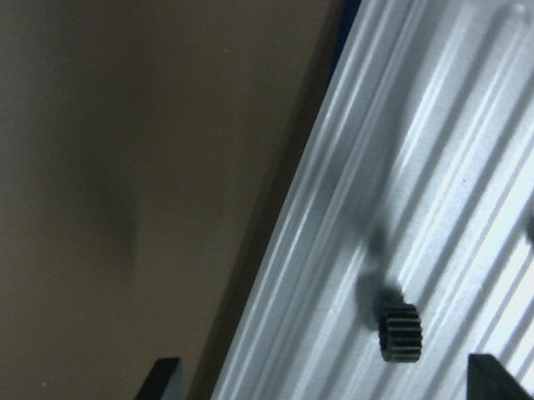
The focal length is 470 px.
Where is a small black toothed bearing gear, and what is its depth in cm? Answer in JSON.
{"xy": [400, 326], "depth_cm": 17.6}
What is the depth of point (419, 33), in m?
0.16
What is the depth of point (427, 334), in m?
0.19
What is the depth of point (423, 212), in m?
0.18
